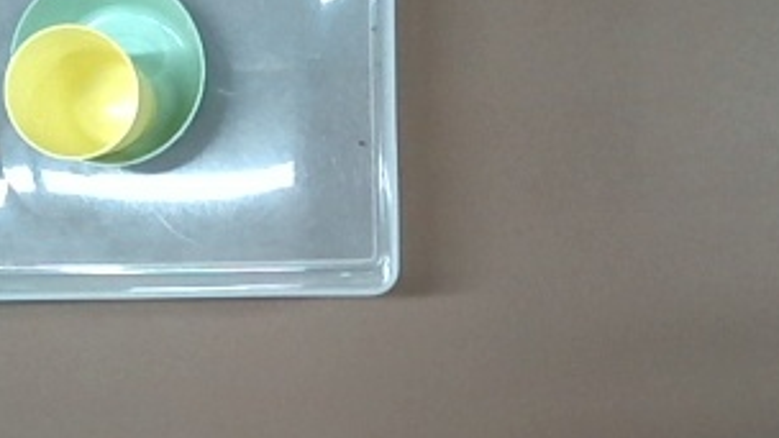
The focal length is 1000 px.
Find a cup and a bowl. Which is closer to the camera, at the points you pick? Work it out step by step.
Cup: at (73, 90), depth ~ 57.3 cm
Bowl: at (165, 44), depth ~ 64.6 cm
Depths: 57.3 < 64.6
Closer: cup
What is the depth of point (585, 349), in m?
0.665
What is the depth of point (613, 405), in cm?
66.8
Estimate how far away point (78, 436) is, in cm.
67.0
